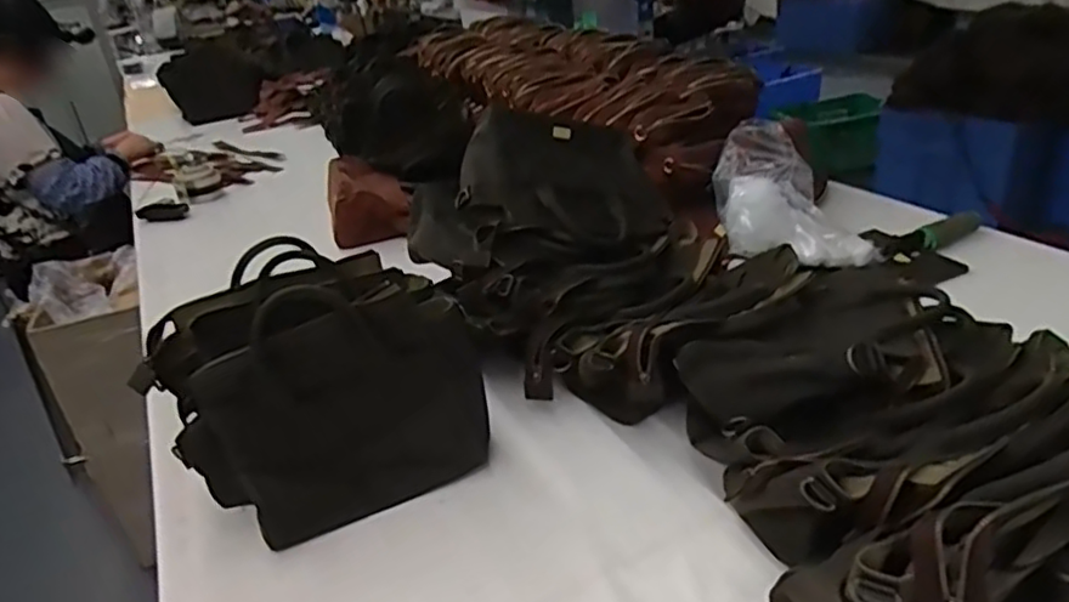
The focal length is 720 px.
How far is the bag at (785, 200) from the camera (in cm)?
113.9
